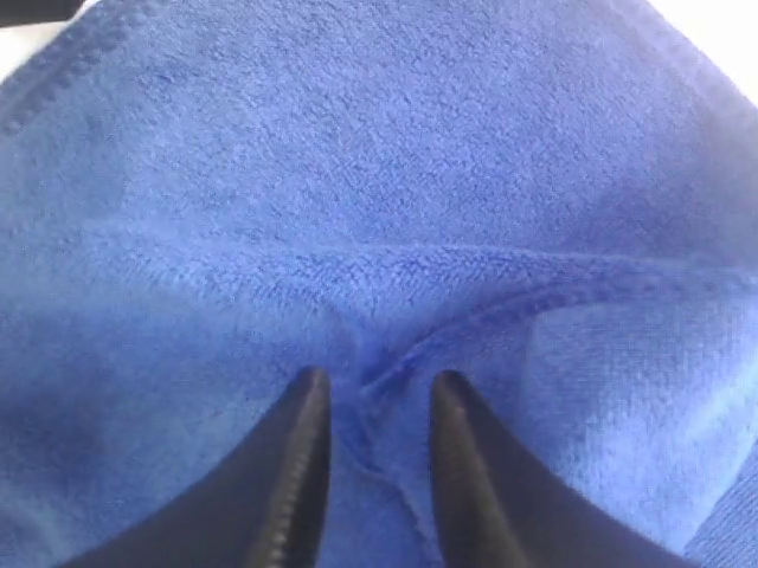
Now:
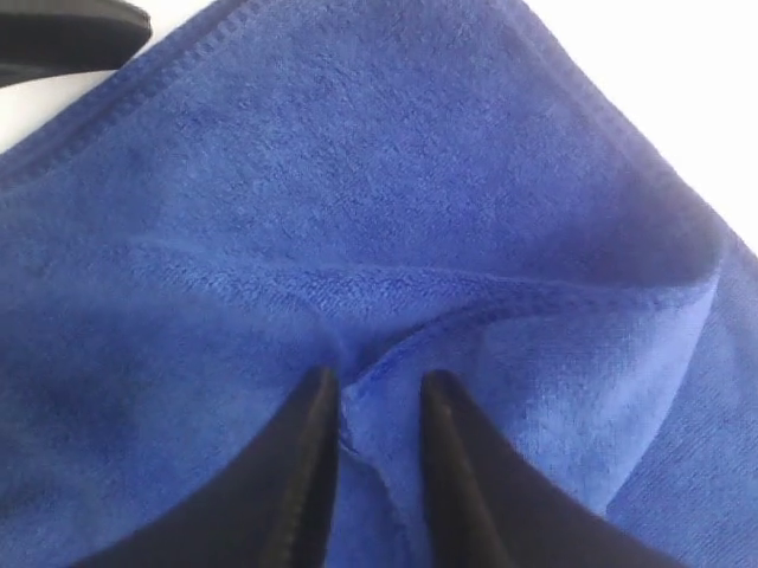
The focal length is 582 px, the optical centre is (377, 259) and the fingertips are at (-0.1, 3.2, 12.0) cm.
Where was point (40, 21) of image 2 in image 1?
out of view
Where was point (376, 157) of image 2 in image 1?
[382, 111]
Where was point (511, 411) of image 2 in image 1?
[565, 431]
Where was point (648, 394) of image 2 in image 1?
[745, 403]
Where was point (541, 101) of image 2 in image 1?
[587, 28]
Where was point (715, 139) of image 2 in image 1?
out of view
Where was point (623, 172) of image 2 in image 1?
[695, 113]
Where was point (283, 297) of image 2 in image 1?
[270, 289]
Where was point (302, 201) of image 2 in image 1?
[293, 170]
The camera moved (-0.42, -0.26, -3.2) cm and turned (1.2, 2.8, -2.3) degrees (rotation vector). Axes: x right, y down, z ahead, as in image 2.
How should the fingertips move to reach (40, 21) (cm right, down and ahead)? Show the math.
Match in image 1: out of view, so can't triangulate
Depth ≈ 14.7 cm
Right of the camera ≈ -8.4 cm
Down from the camera ≈ -5.9 cm
Offset = (right, down, depth) - fingertips = (-8.4, -5.9, 14.7) - (-0.1, 3.2, 12.0) = (-8.3, -9.1, 2.7) cm
Between the fingers? no
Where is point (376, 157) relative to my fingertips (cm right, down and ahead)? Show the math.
Match in image 1: (382, 111)
Lens distortion: small
With the camera's turn undone = (382, 111) rotated by (-1.2, -2.8, 2.3) degrees = (359, 124)
Parallax in y = 124 - 157 = -33 px
Pixels from centre = 124 - 259 = -135 px
Depth = (focal length × move down - pixels from centre × move ahead) / parallax = (582 × (-0.26) - (-135) × (-3.2)) / (-33) = (-151.32 - 432) / (-33) = -583.32 / (-33) = 17.7 cm
Right of the camera = (x - centre x) × depth / focal length = (376 - 377) × 17.7 / 582 = 0.0 cm
Down from the camera = (y - centre y) × depth / focal length = (157 - 259) × 17.7 / 582 = -3.1 cm
Offset = (right, down, depth) - fingertips = (0.0, -3.1, 17.7) - (-0.1, 3.2, 12.0) = (0.1, -6.3, 5.7) cm
Between the fingers? no
